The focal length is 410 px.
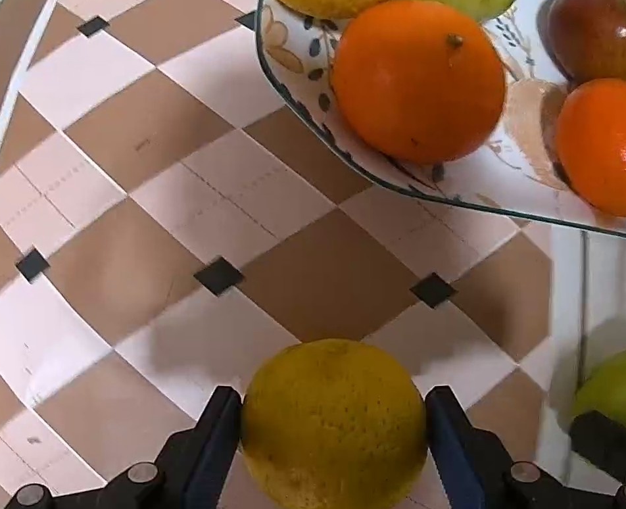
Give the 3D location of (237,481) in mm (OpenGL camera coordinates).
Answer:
(-32, -92, -144)

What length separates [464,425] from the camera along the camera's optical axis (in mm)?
84

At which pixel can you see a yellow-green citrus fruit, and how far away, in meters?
(334, 433), 0.088 meters

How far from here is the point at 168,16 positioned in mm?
164

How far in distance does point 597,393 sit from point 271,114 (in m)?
0.181

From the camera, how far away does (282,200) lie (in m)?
0.159

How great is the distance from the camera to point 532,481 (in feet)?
0.197

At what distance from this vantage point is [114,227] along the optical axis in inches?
5.94

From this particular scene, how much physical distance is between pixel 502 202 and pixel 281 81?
0.311ft

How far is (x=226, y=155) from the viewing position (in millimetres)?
159

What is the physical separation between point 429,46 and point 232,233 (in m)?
0.099

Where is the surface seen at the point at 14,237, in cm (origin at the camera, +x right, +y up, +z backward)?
(-13.5, 1.1, -14.6)

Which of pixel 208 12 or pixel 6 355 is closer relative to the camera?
pixel 6 355

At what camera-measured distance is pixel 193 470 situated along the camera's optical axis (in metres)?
0.071

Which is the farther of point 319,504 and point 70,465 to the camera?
point 70,465

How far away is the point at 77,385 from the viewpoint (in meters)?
0.142

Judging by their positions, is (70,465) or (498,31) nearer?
(70,465)

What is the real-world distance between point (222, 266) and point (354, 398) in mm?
81
